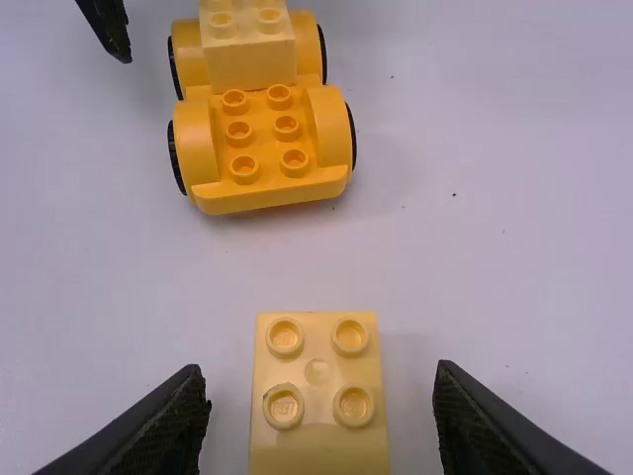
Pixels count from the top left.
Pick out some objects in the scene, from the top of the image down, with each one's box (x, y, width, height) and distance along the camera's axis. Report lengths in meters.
- pale yellow toy block: [199, 0, 98, 93], 0.130 m
- yellow toy car: [168, 0, 188, 215], 0.134 m
- pale yellow toy block: [173, 75, 180, 140], 0.128 m
- pale yellow toy block: [249, 313, 141, 162], 0.089 m

